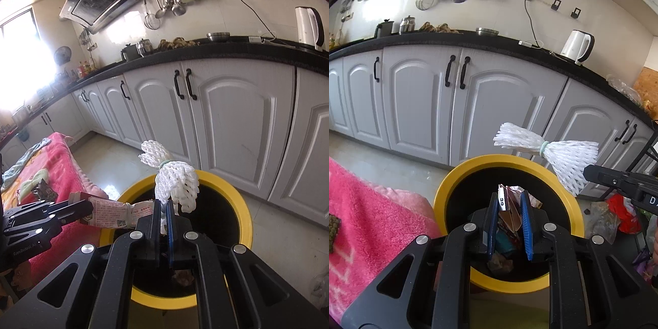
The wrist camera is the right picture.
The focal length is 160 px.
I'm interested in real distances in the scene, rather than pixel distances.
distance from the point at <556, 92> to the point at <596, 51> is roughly 74.1 centimeters
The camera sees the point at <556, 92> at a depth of 48.9 centimeters.
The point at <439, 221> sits 20.9 centimeters from the camera.
